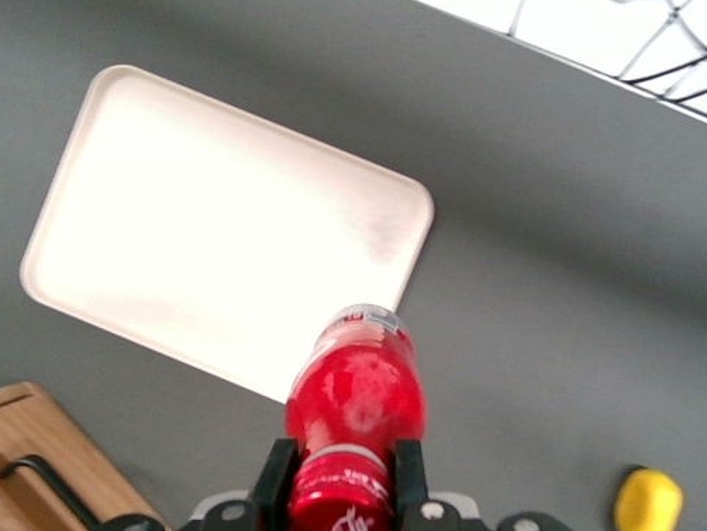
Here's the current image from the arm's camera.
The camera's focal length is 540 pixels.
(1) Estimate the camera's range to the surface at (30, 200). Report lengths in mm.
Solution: The depth of the surface at (30, 200) is 586 millimeters.
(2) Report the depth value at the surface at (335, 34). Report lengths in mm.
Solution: Measured from the camera, the surface at (335, 34) is 575 millimeters away.
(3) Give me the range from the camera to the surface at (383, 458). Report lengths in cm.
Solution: From where the picture was taken, the surface at (383, 458) is about 13.6 centimeters away.
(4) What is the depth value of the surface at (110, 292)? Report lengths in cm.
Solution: The camera is separated from the surface at (110, 292) by 58.3 centimeters.
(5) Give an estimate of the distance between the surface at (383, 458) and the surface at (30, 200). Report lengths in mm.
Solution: Taking depth into account, the surface at (383, 458) and the surface at (30, 200) are 583 millimeters apart.
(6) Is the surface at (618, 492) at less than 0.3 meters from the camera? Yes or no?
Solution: no
